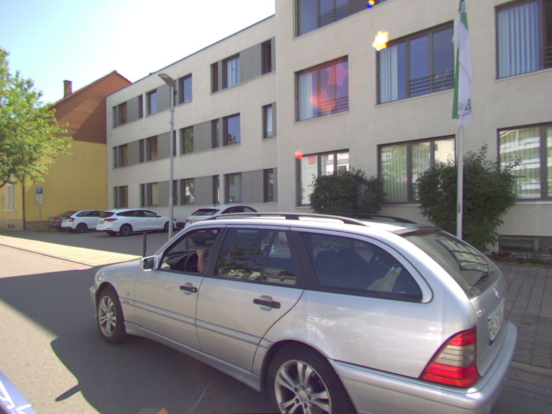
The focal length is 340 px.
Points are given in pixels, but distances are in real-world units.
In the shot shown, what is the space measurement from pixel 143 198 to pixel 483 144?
75.3 feet

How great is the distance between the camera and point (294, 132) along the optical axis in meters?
13.6

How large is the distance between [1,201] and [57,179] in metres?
6.70

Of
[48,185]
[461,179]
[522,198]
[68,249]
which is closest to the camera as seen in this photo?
[461,179]

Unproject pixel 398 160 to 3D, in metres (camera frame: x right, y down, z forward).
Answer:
(4.09, -1.48, 11.53)

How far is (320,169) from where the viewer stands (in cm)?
1311

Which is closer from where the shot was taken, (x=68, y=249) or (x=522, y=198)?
(x=522, y=198)

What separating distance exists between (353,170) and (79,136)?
24.7m

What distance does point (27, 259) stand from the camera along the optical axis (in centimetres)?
1092

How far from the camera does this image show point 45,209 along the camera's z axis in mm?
25639

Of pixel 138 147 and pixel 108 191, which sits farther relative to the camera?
pixel 108 191

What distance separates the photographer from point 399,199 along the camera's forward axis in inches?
456

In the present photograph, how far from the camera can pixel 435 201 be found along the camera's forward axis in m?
8.87

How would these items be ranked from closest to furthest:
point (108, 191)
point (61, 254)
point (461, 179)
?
point (461, 179) < point (61, 254) < point (108, 191)

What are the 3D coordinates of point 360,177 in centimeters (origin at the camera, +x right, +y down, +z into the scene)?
(251, -87, 1036)

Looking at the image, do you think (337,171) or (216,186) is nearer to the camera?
(337,171)

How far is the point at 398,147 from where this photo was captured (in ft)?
37.8

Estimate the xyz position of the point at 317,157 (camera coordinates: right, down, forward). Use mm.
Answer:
(1620, -1882, 13532)

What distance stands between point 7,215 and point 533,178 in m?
33.6

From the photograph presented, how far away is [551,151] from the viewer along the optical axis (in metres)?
9.04

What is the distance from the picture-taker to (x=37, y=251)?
12865 mm

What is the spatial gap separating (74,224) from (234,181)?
10.6 metres

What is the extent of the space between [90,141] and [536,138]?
2946 cm
